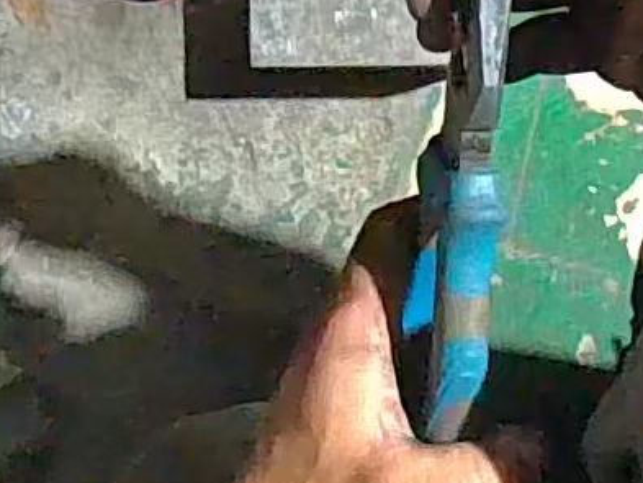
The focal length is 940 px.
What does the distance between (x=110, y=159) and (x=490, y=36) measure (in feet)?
1.712

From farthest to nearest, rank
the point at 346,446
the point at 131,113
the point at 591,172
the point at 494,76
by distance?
the point at 131,113, the point at 591,172, the point at 346,446, the point at 494,76

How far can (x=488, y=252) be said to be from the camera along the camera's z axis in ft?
0.975

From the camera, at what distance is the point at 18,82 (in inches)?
29.84

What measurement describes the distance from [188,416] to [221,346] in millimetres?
62

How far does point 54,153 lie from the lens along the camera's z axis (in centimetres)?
76.2

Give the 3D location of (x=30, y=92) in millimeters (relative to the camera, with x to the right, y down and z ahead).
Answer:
(-231, -118, 757)

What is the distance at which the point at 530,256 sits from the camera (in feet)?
2.263

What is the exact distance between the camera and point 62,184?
2.545 feet

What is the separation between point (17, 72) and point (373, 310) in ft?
1.725

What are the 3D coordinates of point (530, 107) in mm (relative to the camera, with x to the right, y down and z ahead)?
(152, -97, 676)

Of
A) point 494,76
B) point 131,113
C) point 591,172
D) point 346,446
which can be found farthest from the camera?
point 131,113

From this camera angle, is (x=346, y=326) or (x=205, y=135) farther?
(x=205, y=135)

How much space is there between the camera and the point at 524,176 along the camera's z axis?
2.252 ft

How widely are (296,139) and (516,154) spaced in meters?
0.164

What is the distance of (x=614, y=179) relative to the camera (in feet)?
2.172

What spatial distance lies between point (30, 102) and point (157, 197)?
0.129 m

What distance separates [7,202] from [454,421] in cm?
55.8

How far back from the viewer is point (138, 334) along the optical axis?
76.6cm

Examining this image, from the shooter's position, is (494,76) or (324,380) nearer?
(494,76)

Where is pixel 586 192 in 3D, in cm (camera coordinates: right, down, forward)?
(19.1, -3.5, 67.0)

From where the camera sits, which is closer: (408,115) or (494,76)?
(494,76)

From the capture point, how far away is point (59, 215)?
2.556ft
